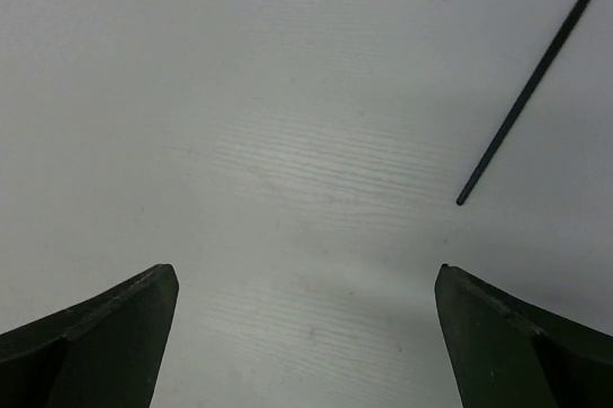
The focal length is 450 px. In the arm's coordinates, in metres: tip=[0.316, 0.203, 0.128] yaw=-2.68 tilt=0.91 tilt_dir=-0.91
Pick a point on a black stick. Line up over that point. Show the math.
Black stick: pixel (580, 7)
Spot straight below the gripper: (358, 253)
Gap right in the image ≈ 0.123 m
Gap up in the image ≈ 0.133 m
Image right, in the arm's axes = (cos(yaw), sin(yaw)) = (cos(-2.68), sin(-2.68)) = (-0.895, -0.445)
Image up, in the arm's axes = (-sin(yaw), cos(yaw)) = (0.445, -0.895)
Move = gap right × image right + gap up × image up = 0.123 × (-0.895, -0.445) + 0.133 × (0.445, -0.895) = (-0.051, -0.174) m
New position = tip + move = (0.316, 0.203) + (-0.051, -0.174) = (0.265, 0.029) m
Distance to move = √((-0.051)² + (-0.174)²) = 0.181 m
Lined up already (within 0.02 m)? 0.181 ≥ 0.02, so no
